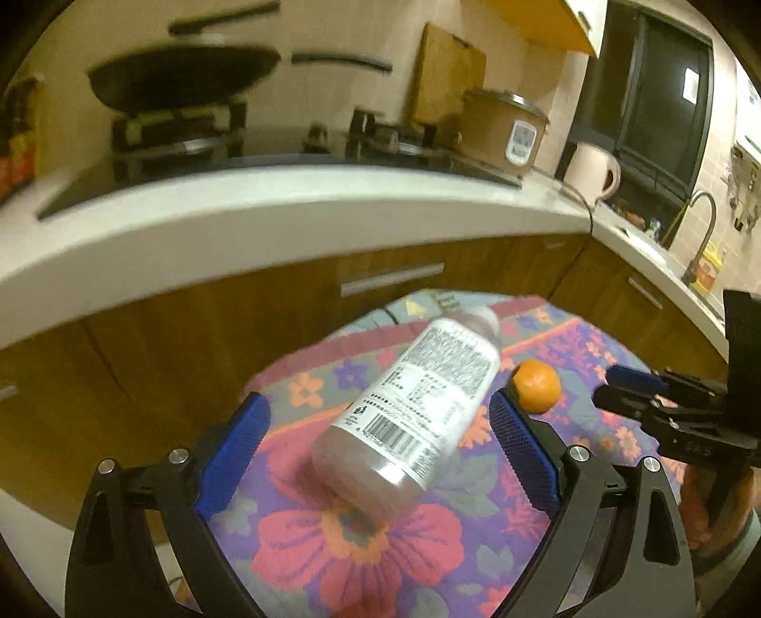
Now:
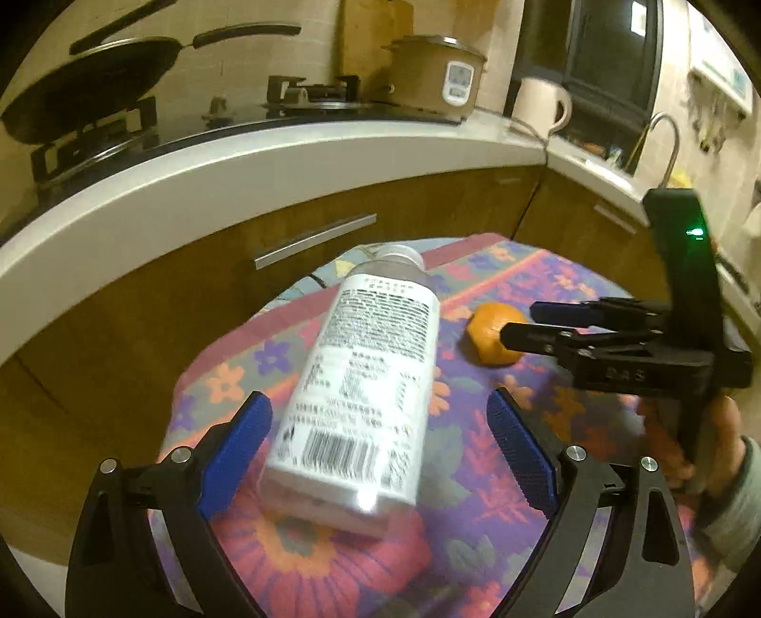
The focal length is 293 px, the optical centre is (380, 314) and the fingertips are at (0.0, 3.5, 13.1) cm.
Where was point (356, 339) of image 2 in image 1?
[432, 365]
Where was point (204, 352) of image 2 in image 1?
[284, 359]
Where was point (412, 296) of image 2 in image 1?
[482, 349]
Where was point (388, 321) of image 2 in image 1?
[459, 362]
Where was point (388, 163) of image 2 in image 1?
[457, 219]
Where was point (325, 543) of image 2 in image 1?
[380, 535]
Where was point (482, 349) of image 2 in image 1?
[522, 396]
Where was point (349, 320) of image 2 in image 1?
[431, 350]
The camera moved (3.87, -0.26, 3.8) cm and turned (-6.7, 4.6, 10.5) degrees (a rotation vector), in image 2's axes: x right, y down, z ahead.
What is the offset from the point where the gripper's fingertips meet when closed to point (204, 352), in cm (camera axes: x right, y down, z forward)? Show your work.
Same point in image 1: (284, 359)
Lens distortion: too large to triangulate
Depth ≈ 18.4 cm
Right of the camera ≈ -12.8 cm
Down from the camera ≈ 2.8 cm
Offset = (right, down, depth) − fingertips = (-12.8, 2.8, 18.4) − (0.0, 3.5, 13.1) = (-12.8, -0.7, 5.3) cm
Between the fingers? no
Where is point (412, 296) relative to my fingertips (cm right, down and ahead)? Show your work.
Same point in image 1: (482, 349)
Lens distortion: too large to triangulate
Depth ≈ 15.5 cm
Right of the camera = (x − centre x) × depth / focal length = (412 − 380) × 15.5 / 293 = 1.7 cm
Down from the camera = (y − centre y) × depth / focal length = (296 − 314) × 15.5 / 293 = -1.0 cm
Offset = (right, down, depth) − fingertips = (1.7, -1.0, 15.5) − (0.0, 3.5, 13.1) = (1.7, -4.5, 2.4) cm
Between the fingers? no
